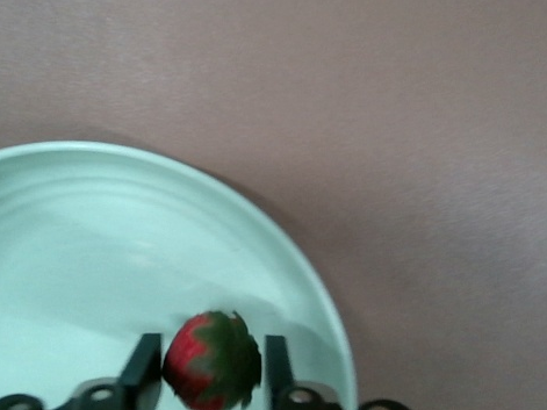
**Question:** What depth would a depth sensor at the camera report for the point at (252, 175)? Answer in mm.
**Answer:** 176

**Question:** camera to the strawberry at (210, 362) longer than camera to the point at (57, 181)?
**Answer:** No

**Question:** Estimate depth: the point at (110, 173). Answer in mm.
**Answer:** 160

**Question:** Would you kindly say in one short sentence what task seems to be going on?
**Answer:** A gripper seems to be picking up a strawberry from a plate or placing it there.

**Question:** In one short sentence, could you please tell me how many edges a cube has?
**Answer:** A cube has twelve edges.

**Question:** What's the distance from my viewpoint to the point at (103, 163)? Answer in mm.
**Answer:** 157

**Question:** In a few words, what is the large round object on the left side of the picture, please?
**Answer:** A pale green plate

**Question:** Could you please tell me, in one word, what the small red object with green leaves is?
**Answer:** Strawberry

